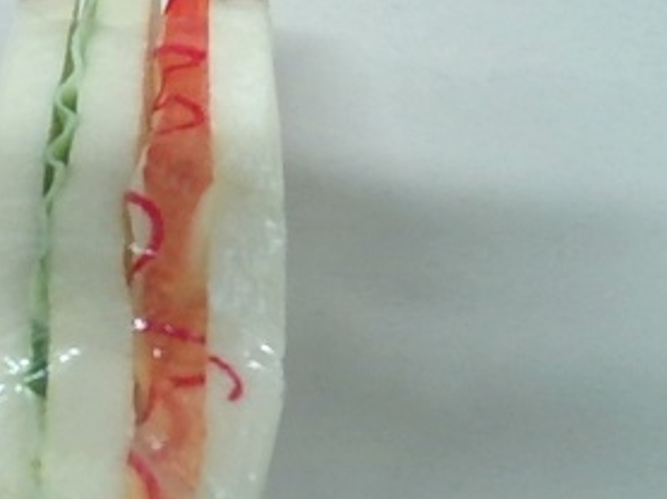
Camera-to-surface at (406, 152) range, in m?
Close to 0.258 m.

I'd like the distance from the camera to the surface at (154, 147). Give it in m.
I'd say 0.152 m.

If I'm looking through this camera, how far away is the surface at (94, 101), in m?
Roughly 0.157 m from the viewpoint.

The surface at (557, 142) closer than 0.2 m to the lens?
No.

